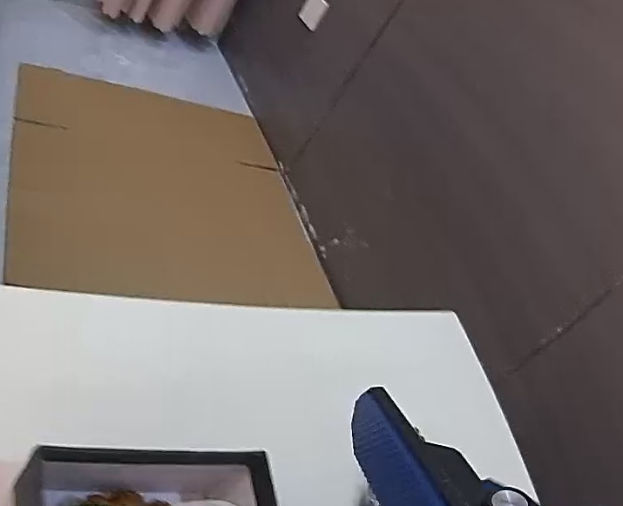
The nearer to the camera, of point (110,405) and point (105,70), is point (110,405).
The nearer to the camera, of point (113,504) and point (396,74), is point (113,504).
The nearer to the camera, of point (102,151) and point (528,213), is point (528,213).
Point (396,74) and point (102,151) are 66.3 centimeters apart.
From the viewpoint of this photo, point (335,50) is 127.5 centimeters away.
